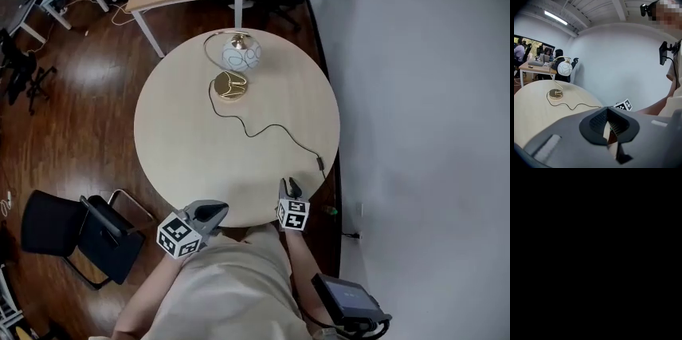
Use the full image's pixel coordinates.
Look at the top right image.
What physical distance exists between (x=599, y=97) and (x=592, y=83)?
0.368m

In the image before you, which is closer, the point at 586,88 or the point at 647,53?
the point at 647,53

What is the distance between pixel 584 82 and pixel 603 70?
635 millimetres

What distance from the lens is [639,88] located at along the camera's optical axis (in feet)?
2.069

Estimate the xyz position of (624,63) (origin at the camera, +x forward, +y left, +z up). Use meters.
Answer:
(0.790, -0.478, 0.389)

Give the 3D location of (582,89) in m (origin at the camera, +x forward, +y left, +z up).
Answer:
(0.804, 0.254, -0.093)

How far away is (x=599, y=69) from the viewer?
1.104 metres

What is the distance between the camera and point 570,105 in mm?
436

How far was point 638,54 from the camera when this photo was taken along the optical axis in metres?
0.630

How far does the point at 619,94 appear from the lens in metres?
0.829

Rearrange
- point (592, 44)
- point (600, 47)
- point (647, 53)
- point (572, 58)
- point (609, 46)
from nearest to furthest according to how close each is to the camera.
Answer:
point (647, 53), point (609, 46), point (600, 47), point (592, 44), point (572, 58)

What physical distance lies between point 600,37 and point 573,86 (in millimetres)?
1518

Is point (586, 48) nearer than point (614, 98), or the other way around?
point (614, 98)

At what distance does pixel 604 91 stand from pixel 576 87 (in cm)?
53.0

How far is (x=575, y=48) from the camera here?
75.59 inches

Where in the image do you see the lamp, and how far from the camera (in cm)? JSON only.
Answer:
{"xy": [564, 68], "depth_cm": 36.3}

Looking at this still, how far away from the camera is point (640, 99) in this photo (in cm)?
61.6

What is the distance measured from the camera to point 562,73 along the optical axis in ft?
1.204
